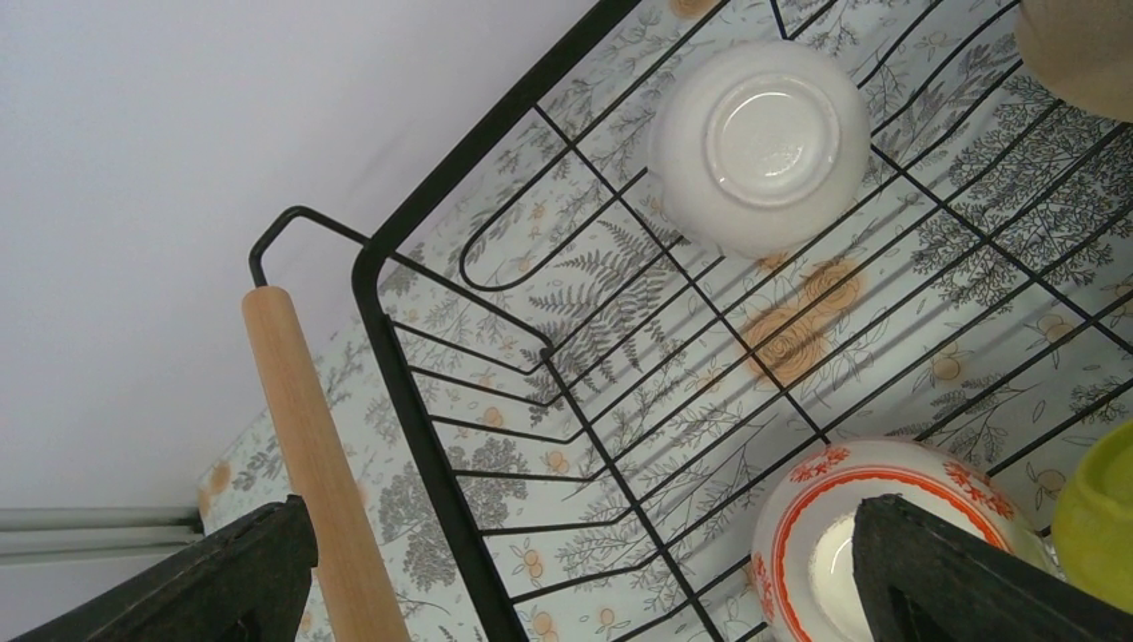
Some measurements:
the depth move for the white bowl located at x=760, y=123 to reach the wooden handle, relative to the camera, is closer
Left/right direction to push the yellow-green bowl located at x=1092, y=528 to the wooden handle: left.
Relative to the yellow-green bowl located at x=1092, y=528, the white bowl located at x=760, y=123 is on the left in the image.
